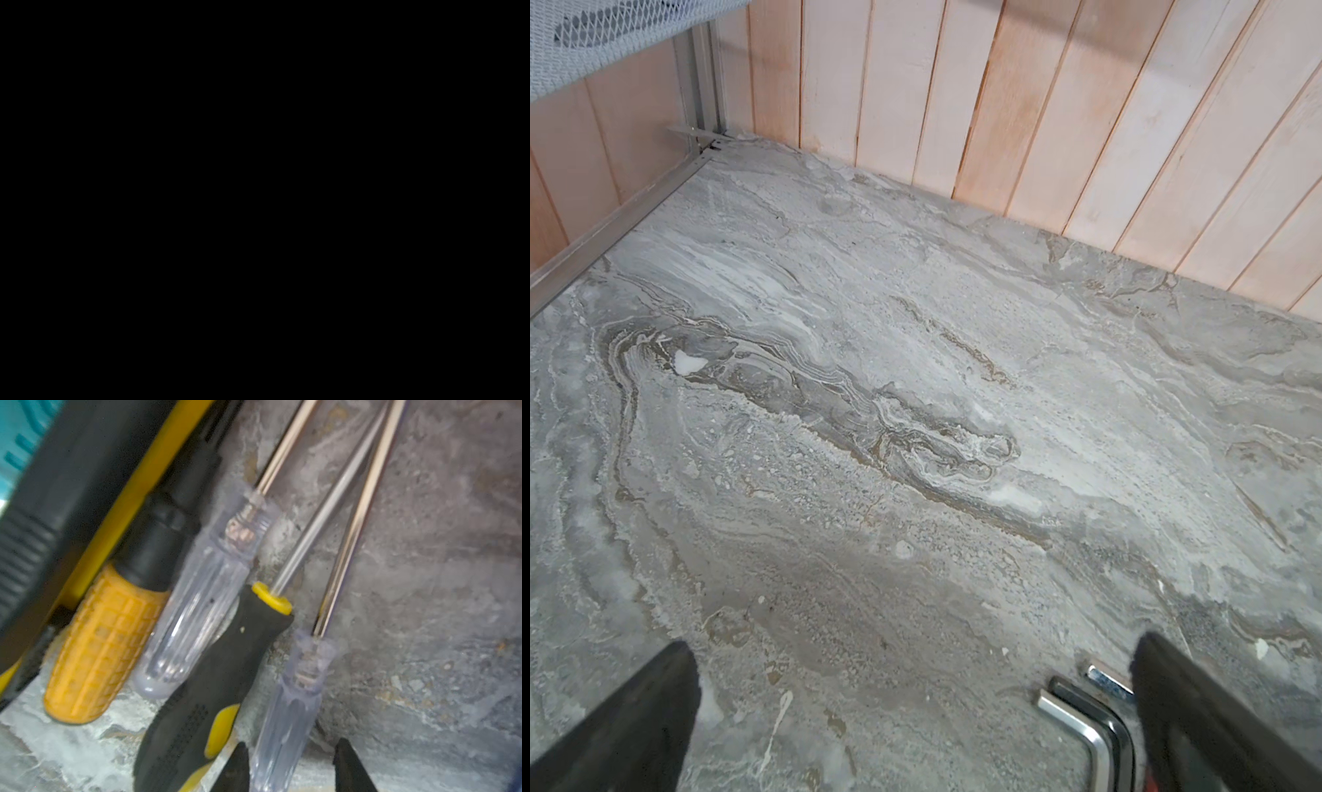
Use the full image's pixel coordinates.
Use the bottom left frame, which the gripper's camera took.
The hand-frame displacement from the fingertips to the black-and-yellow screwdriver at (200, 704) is 2.6 cm left, 3.0 cm up and 0.5 cm back.
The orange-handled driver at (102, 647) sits 7.2 cm from the gripper's fingertips.
